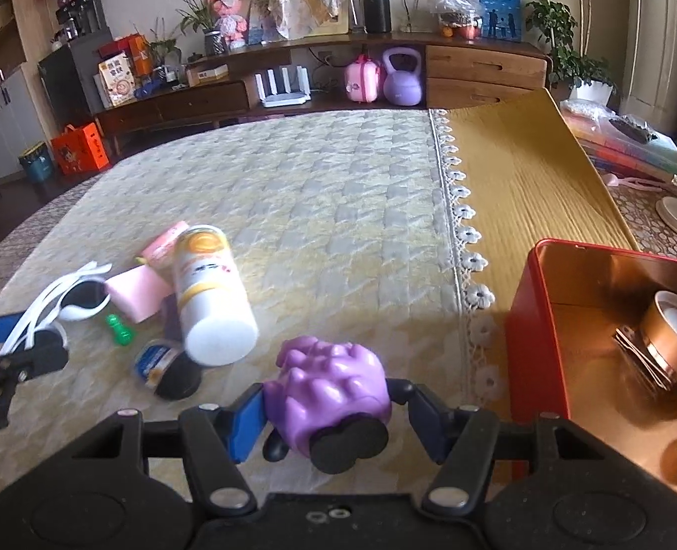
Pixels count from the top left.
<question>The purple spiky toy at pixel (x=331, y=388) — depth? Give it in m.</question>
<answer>It's 0.120 m away.</answer>
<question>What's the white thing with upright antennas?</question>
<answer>A Wi-Fi router</answer>
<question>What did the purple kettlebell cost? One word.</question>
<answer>Unknown</answer>
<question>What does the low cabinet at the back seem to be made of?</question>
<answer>Wood</answer>
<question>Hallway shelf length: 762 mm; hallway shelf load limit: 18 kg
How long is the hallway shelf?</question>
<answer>762 mm</answer>
